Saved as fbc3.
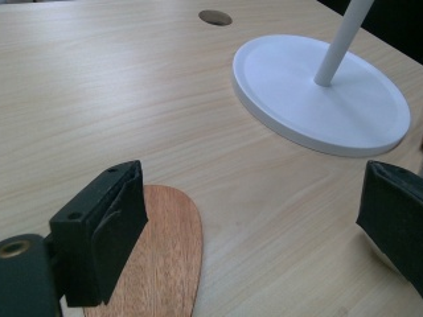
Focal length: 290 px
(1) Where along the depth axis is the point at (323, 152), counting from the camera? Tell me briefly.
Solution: 26.3 cm.
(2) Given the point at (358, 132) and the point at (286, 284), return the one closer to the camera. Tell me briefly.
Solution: Looks like the point at (286, 284).
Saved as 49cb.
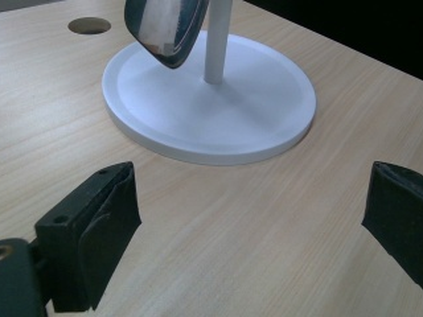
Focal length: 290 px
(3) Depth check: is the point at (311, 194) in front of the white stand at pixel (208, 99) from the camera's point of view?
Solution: Yes.
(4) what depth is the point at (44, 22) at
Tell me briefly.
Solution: The camera is 35.3 cm from the point at (44, 22).
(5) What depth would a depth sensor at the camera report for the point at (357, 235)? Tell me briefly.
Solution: Around 19.4 cm.
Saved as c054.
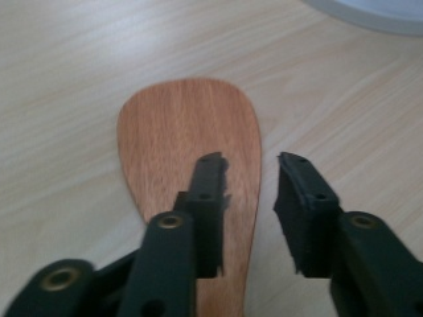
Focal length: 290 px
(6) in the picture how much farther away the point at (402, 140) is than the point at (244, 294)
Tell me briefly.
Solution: Depth difference is 4.2 cm.
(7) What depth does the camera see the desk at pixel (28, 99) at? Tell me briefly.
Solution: Its depth is about 17.4 cm.
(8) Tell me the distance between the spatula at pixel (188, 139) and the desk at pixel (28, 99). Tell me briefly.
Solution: My estimate is 10.2 cm.
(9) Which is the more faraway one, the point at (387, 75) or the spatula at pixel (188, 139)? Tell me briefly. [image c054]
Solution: The point at (387, 75).
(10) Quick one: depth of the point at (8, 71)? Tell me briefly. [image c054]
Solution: Roughly 18.4 cm from the viewpoint.
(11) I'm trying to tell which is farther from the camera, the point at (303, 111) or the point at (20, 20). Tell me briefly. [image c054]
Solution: The point at (20, 20), it's more distant.
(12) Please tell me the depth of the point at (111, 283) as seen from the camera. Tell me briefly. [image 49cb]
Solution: Around 16.1 cm.
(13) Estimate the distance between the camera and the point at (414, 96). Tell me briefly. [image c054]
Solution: 18.2 cm from the camera.
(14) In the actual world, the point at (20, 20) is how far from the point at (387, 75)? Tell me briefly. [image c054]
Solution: Around 26.0 cm.
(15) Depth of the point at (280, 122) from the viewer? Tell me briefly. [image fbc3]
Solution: Somewhere near 26.6 cm.
